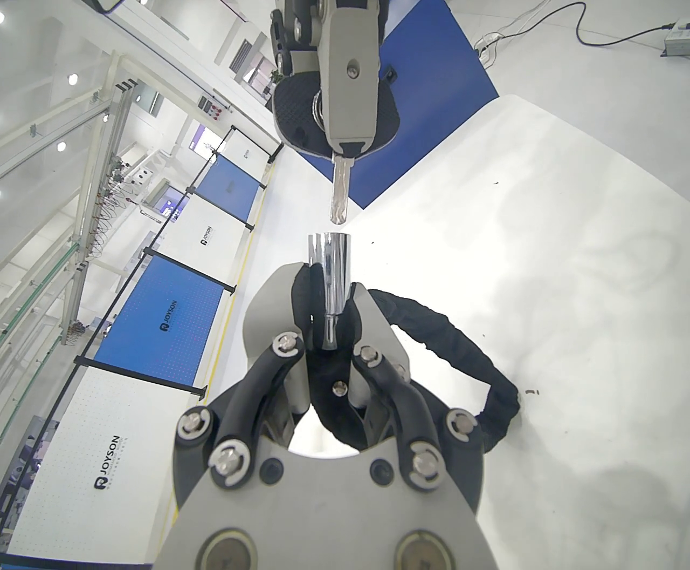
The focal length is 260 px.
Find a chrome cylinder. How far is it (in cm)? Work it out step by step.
Position in the image: (329, 250)
Opposite edges: (329, 232), (330, 350)
Size in pixels = sqrt((330 - 329)^2 + (350 - 232)^2) = 118 px
Physical size ≈ 5.1 cm
Depth = focal length * physical size / size in pixels = 260 * 5.1 / 118 = 11.2 cm
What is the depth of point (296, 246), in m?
2.58
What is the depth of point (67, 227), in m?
4.63
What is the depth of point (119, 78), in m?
4.12
